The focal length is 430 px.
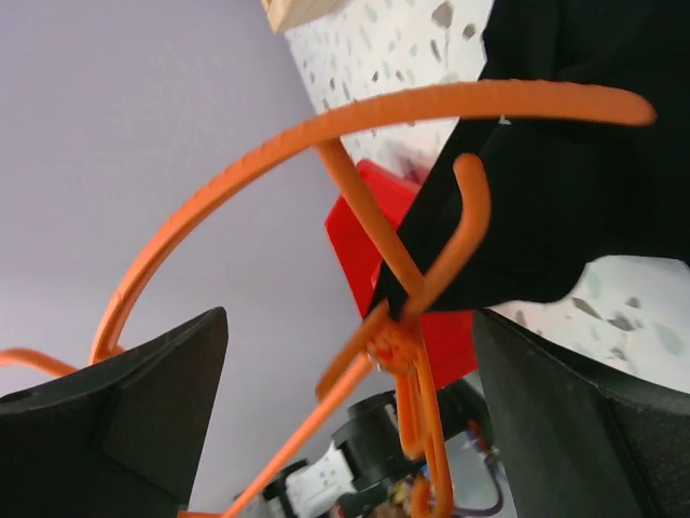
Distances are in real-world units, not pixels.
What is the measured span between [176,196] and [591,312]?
0.579m

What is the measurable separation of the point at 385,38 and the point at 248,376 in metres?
0.593

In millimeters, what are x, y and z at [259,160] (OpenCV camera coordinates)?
(-22, -25, 101)

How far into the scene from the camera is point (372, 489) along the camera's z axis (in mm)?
479

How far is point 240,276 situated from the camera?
67.9cm

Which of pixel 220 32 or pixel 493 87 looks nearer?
pixel 493 87

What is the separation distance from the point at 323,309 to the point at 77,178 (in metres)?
0.415

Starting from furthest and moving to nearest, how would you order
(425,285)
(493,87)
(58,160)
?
1. (58,160)
2. (425,285)
3. (493,87)

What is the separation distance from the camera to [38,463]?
60mm

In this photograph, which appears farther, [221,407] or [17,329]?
[221,407]

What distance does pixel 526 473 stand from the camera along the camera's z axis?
104 millimetres

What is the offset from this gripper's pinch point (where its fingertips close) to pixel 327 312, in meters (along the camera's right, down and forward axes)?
(-0.044, 0.063, 0.583)

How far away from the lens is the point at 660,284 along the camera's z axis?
0.527ft

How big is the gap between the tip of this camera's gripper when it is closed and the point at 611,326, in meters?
0.133

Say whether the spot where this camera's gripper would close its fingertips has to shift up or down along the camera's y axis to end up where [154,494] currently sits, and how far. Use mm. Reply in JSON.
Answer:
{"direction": "down", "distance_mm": 33}

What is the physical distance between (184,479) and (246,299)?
0.595 meters

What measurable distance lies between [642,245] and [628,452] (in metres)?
0.112

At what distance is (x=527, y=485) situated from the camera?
10.3 centimetres

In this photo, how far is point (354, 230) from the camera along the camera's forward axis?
1.230 ft

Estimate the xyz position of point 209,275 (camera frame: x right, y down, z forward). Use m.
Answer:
(-0.226, 0.016, 0.667)

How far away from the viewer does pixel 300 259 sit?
0.697 meters

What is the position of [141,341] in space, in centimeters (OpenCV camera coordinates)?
(-33.4, 12.0, 66.5)

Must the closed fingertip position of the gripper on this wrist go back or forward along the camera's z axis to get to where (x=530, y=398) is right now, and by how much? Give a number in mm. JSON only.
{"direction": "back", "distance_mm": 49}

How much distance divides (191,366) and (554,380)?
3.55 inches

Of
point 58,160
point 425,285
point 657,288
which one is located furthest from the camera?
point 58,160

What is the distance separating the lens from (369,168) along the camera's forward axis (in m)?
0.342

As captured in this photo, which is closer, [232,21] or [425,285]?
[425,285]
